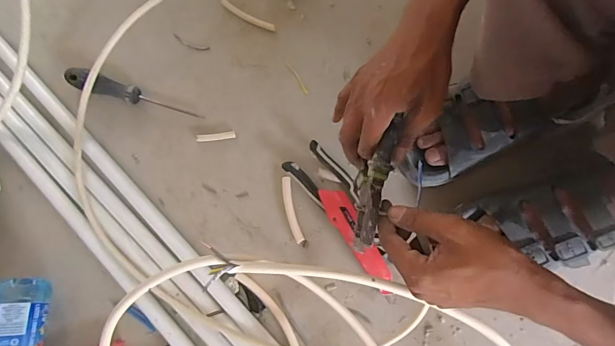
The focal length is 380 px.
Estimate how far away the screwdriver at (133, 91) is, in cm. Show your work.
Edges: (64, 79), (202, 116)
Real span across the view ≈ 19.6 cm
Span in pixels = √((202 − 64)² + (116 − 79)²) = 143 px
Distance = focal length × real span ÷ span in pixels = 380 × 19.6 ÷ 143 = 52.1 cm
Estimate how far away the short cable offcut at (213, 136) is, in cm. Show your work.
Edges: (196, 139), (236, 134)
Real span across the view ≈ 5.5 cm
Span in pixels = √((236 − 196)² + (139 − 134)²) = 40 px
Distance = focal length × real span ÷ span in pixels = 380 × 5.5 ÷ 40 = 52.2 cm
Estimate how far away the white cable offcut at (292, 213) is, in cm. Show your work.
Edges: (283, 176), (301, 246)
Real span across the view ≈ 9.4 cm
Span in pixels = √((301 − 283)² + (246 − 176)²) = 72 px
Distance = focal length × real span ÷ span in pixels = 380 × 9.4 ÷ 72 = 49.6 cm
